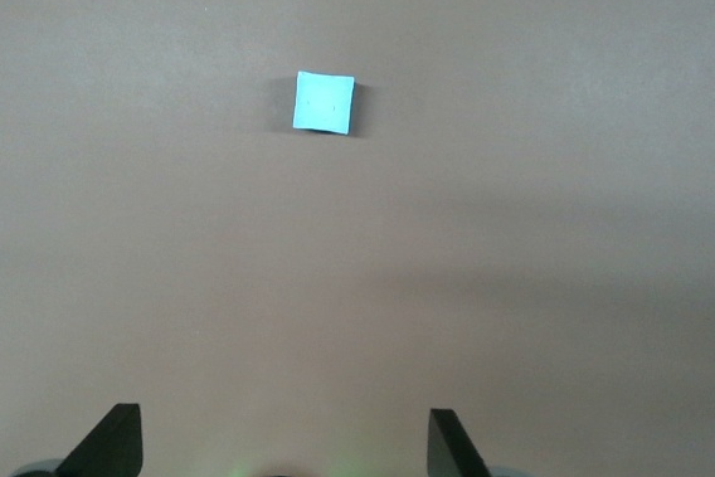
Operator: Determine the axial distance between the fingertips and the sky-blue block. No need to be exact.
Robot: 38 centimeters
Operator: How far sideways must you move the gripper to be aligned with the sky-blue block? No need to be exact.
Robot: 2 centimeters to the right
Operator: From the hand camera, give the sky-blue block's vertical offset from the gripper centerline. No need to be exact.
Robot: 19 centimeters up
